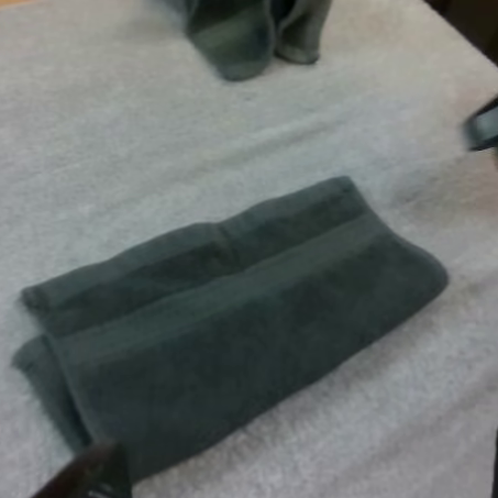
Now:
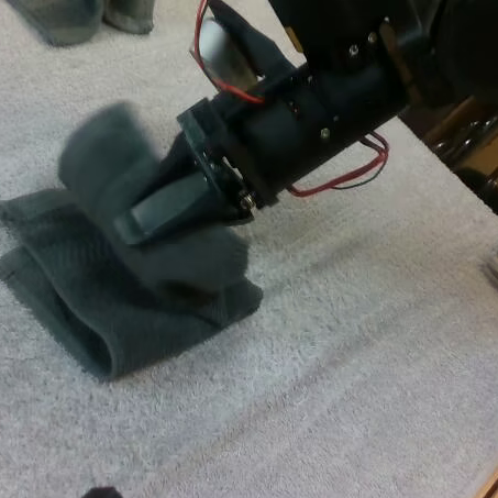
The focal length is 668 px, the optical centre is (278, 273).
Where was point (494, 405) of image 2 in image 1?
out of view
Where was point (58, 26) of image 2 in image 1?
[235, 62]
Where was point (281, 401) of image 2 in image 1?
[443, 422]
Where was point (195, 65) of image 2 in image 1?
[358, 90]
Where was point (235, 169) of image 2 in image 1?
moved
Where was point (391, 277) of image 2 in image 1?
out of view
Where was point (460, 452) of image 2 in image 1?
out of view
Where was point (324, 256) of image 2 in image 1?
[489, 276]
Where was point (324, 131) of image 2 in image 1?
moved
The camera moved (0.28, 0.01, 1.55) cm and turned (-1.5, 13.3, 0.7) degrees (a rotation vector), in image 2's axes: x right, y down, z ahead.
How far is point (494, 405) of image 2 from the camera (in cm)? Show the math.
In image 1: out of view, so can't triangulate
Depth: about 53.0 cm
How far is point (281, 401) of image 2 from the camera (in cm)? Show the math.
In image 1: (443, 422)
Lens distortion: small
With the camera's turn undone = (443, 422) rotated by (1.5, -13.3, -0.7) degrees = (286, 399)
Shift in x = 286 - 281 = 5 px, too small to triangulate
Depth: about 44.9 cm
